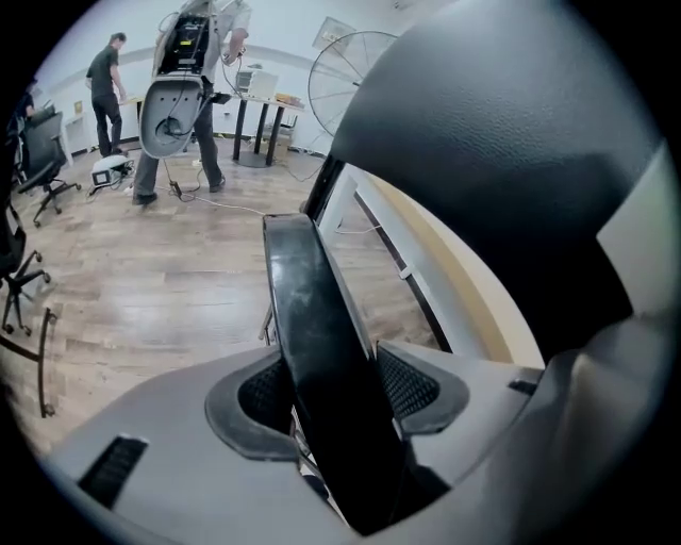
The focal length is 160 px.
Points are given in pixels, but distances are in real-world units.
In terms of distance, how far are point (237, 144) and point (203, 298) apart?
73.37 inches

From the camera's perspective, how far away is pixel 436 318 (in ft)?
3.907

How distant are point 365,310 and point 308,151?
295.8 cm

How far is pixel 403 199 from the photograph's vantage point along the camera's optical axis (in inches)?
10.61

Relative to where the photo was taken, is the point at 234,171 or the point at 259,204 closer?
the point at 259,204

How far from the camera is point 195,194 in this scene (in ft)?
3.366

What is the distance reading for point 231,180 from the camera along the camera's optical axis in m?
1.305

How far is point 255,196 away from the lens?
1.295 m

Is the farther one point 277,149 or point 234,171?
point 277,149

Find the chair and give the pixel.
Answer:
(44,152)

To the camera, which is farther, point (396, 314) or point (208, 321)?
point (396, 314)

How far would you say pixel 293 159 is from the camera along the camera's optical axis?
2.184 meters

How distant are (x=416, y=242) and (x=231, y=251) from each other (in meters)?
1.029

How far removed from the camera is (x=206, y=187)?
112.3 centimetres

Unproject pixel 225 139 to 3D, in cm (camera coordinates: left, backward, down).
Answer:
(185.1, -186.8, -211.0)

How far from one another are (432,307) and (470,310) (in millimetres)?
1244

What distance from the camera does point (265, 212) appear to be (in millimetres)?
1223

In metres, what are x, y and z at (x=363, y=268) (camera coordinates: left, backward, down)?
(-0.201, -1.307, -0.004)
